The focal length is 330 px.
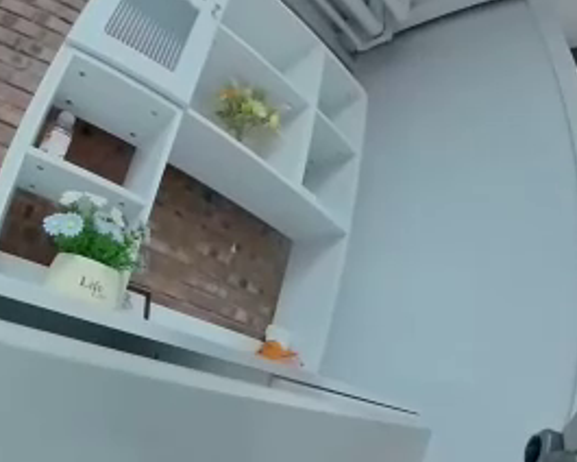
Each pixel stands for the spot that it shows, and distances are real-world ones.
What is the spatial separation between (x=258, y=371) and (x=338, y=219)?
0.933m

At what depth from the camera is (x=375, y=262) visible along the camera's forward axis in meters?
1.517

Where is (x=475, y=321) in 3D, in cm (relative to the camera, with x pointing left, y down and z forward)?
(-69.7, 28.6, 118.9)

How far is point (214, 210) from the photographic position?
1184 mm

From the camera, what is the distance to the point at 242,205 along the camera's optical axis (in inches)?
46.49

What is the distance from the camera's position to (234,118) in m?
1.071

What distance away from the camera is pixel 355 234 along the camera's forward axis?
1.637 m

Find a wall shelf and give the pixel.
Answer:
(197, 88)

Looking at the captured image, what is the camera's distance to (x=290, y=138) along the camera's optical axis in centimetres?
113.9

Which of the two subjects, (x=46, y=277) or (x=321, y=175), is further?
(x=321, y=175)

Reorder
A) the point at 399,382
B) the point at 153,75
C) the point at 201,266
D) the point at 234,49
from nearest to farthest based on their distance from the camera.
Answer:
the point at 153,75 → the point at 234,49 → the point at 201,266 → the point at 399,382

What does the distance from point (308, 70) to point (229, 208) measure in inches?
22.94

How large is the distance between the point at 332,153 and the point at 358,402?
1.011 m

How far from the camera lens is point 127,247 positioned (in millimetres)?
492

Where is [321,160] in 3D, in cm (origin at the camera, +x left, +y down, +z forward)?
(-13.2, -28.0, 140.2)

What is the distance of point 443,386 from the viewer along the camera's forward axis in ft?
3.698

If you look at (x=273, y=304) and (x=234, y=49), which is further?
(x=273, y=304)

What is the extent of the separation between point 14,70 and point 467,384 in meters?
1.728
